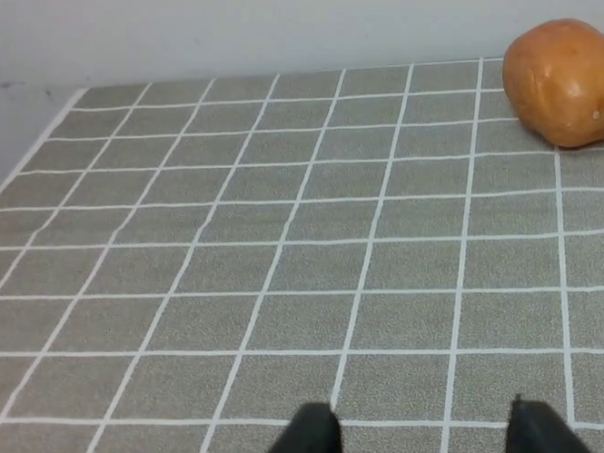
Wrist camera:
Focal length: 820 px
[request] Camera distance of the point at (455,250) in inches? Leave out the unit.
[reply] 12.2
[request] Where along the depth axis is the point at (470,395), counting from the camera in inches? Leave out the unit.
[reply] 10.1
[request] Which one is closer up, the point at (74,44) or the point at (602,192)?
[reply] point at (602,192)
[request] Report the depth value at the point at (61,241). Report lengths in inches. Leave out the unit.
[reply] 14.1
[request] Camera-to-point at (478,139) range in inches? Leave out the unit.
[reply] 14.3
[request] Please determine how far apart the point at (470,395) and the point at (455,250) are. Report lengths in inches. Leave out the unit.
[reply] 2.8
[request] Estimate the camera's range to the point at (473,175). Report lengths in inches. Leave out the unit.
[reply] 13.6
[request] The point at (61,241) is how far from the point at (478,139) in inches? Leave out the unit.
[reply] 7.3
